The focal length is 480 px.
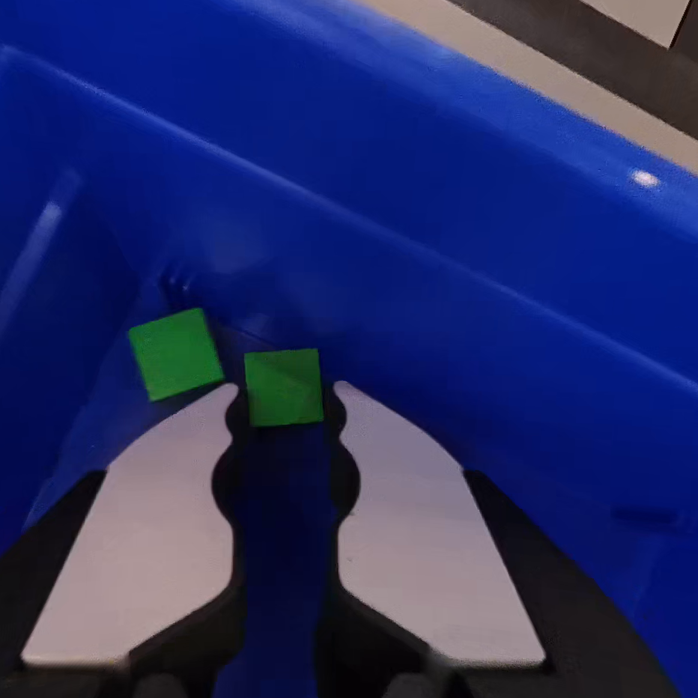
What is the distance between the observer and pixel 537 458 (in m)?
0.146

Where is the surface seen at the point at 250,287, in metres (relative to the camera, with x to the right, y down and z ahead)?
(-0.025, -0.013, 0.117)

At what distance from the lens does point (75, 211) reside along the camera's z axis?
0.099m

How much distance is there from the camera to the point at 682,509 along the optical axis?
0.442 feet

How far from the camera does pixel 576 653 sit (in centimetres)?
6.1

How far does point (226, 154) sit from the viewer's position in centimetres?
7.9

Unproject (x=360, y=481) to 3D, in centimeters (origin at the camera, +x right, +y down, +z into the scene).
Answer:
(0.1, 2.6, 8.9)

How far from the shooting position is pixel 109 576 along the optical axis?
6.4 cm

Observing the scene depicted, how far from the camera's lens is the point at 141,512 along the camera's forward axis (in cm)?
7.6

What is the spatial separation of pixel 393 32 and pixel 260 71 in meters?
0.016

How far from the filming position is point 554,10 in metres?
0.198

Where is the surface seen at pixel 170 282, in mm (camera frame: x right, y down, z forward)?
(-50, -17, 132)

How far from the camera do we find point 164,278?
130mm
